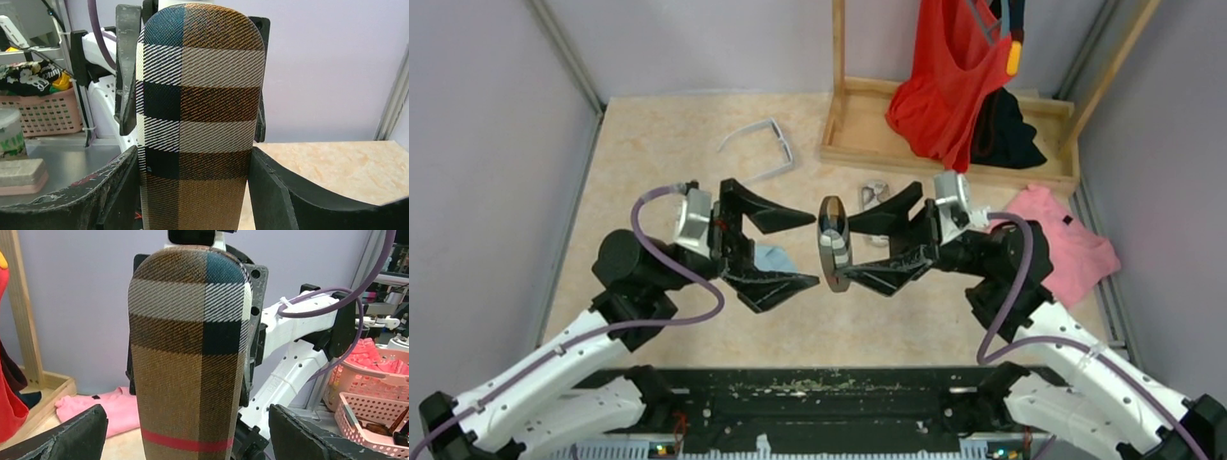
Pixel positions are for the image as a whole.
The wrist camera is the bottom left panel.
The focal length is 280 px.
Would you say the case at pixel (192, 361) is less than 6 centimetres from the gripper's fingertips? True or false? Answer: true
